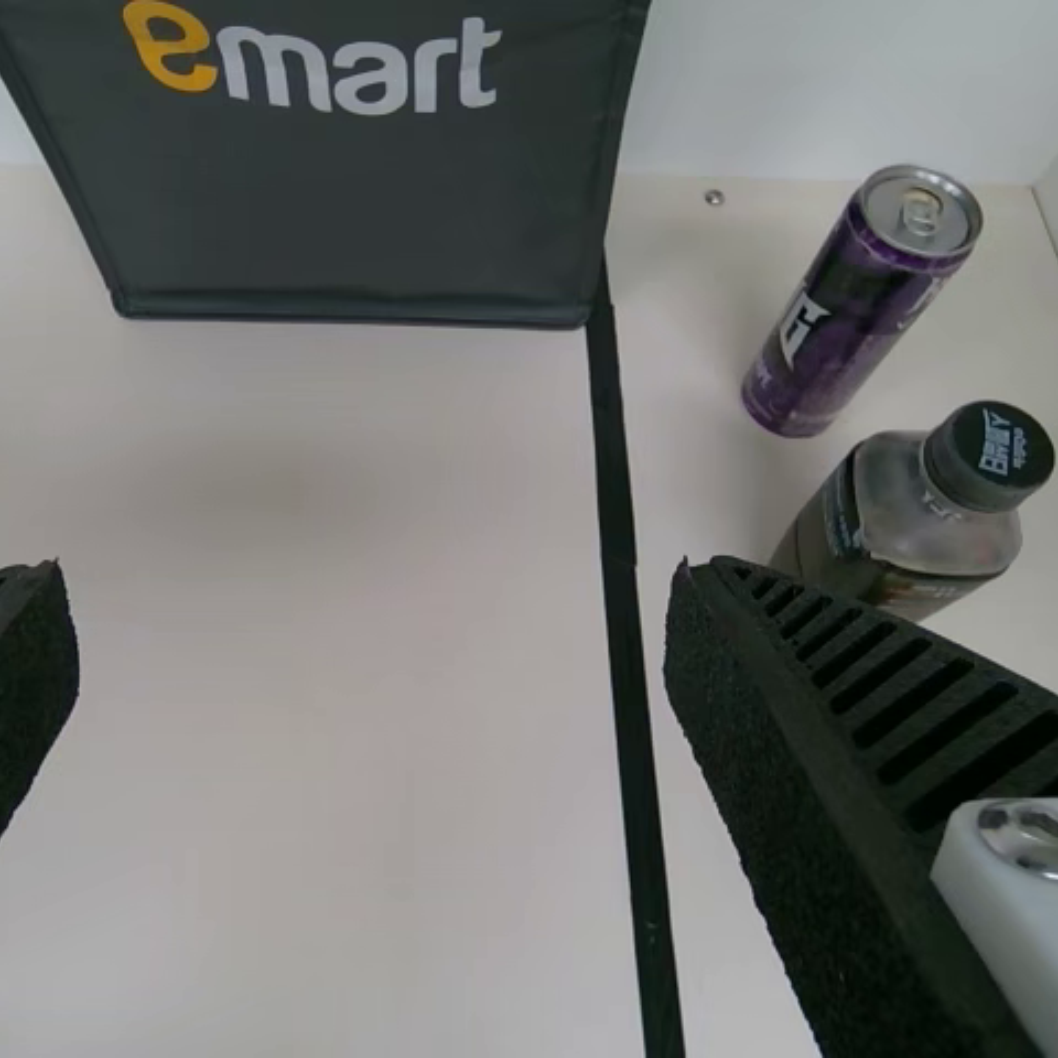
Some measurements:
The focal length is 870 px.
Q: From the camera, how far is the bottle at (909, 527), in millimetres? Format: JSON
A: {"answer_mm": 341}
Q: how wide the can is, in millimetres? Format: JSON
A: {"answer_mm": 53}
Q: What is the longest dimension of the can, in millimetres? Format: JSON
A: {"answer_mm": 154}
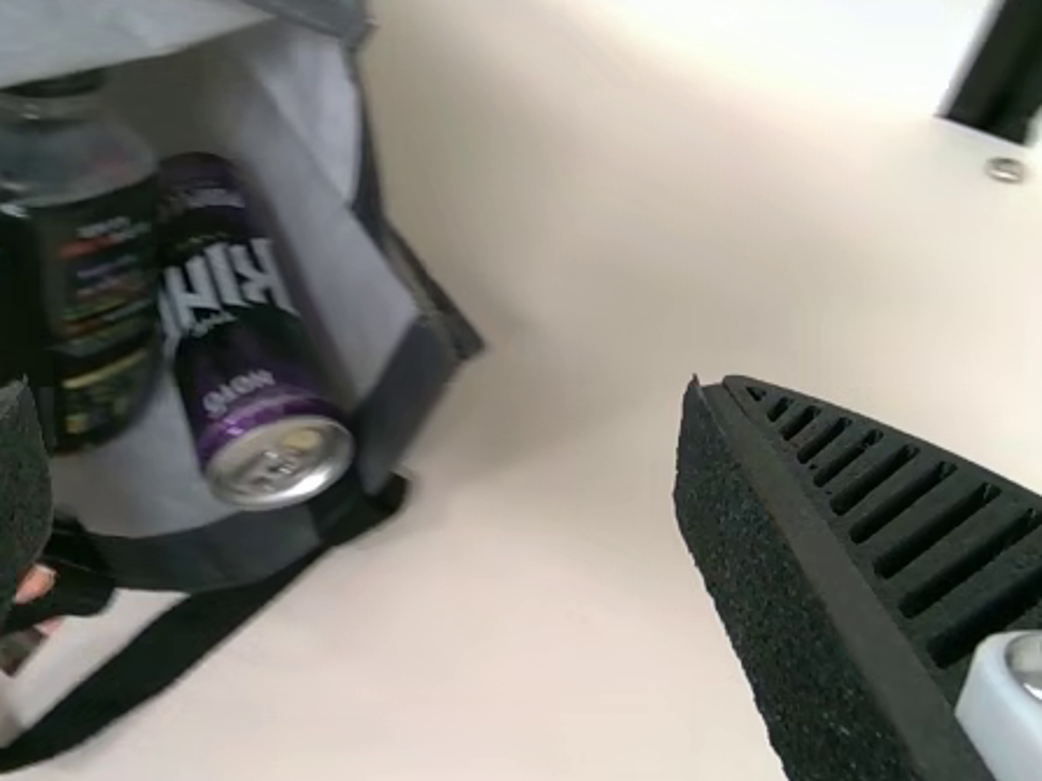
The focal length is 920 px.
Q: From the camera, how far is the dark label at (57, 280), in millimetres? Format: JSON
A: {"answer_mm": 305}
Q: how wide the purple-black can is, in millimetres? Format: JSON
A: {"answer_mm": 49}
